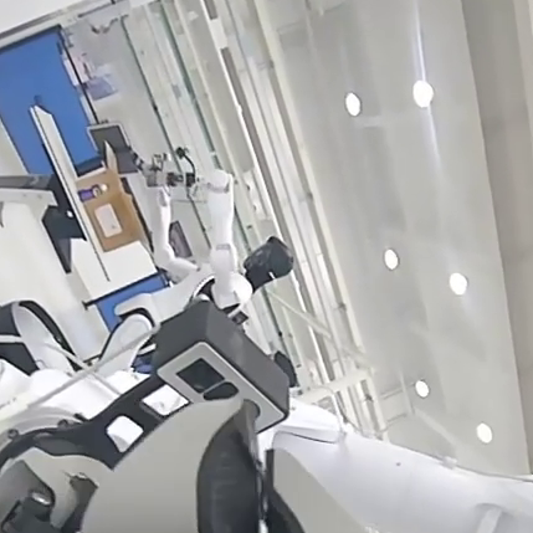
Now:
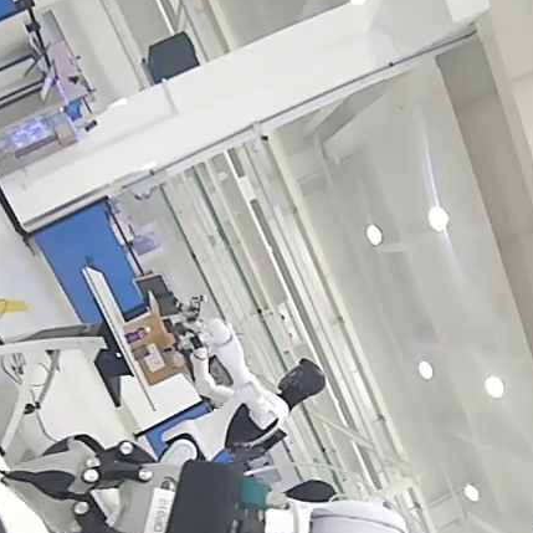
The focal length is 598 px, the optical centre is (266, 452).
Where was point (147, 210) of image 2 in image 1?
[104, 47]
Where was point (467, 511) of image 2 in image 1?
[415, 406]
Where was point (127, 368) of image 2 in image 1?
[79, 229]
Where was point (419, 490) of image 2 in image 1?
[372, 382]
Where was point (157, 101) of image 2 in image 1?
out of view
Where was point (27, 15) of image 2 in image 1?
out of view
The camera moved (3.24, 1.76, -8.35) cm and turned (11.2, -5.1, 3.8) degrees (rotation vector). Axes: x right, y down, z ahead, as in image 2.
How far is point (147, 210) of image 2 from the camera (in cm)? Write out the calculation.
Match in image 1: (104, 47)
Lens distortion: too large to triangulate
Depth by eye ~ 605.9 cm
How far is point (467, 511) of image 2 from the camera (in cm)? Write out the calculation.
Match in image 1: (415, 406)
Lens distortion: small
Without the rotation = (415, 406) rotated by (-11.2, 5.1, -3.8) degrees = (474, 512)
Shift in x = 474 - 467 = 7 px, too small to triangulate
Depth by eye ~ 640.5 cm
